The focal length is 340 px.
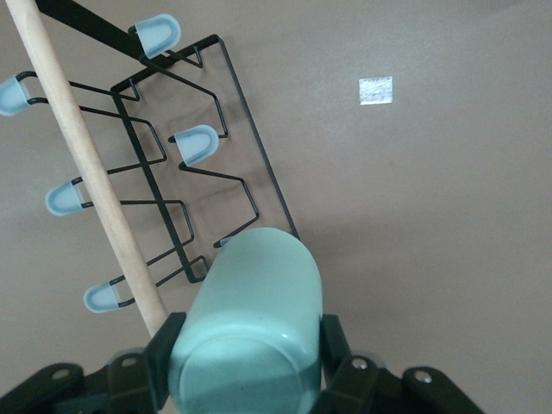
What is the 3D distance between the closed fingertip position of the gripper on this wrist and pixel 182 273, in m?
0.24

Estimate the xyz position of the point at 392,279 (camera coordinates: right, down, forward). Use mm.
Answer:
(115, 72, 338)

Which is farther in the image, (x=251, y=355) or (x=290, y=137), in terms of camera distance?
(x=290, y=137)

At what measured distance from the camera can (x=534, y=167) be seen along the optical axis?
0.30m

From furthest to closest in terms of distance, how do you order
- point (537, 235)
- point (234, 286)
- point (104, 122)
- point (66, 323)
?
point (66, 323), point (104, 122), point (537, 235), point (234, 286)

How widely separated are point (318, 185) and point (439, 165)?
11.5 centimetres

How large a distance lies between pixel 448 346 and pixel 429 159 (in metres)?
0.19

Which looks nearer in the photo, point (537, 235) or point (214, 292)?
point (214, 292)

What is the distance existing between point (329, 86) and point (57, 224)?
1.160 ft

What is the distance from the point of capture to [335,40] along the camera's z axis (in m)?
0.31

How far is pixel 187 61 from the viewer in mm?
326

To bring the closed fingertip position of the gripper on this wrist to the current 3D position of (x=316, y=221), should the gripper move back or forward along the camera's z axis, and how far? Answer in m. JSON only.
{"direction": "forward", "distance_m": 0.179}

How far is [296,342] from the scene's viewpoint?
11.7cm

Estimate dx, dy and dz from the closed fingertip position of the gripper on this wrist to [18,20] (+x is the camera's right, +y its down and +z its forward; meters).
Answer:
(-0.118, -0.153, 0.001)

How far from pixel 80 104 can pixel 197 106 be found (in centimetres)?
13.8

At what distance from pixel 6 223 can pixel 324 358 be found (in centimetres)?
45.6

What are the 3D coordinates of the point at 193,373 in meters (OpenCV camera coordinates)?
(-0.030, 0.059, 0.117)

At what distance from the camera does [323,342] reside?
0.454 ft

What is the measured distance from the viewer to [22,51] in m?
0.37

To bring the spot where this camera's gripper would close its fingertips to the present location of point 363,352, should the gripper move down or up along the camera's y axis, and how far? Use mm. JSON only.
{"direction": "down", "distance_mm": 94}

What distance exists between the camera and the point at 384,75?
0.31 meters

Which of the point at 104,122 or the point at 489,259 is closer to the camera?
the point at 489,259

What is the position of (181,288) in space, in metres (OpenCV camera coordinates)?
(-0.111, 0.092, 0.383)

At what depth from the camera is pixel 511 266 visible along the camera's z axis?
0.32m

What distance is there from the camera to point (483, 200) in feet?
1.02

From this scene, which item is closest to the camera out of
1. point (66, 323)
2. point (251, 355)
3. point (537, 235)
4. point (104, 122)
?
point (251, 355)

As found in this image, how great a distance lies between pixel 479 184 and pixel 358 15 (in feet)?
0.63
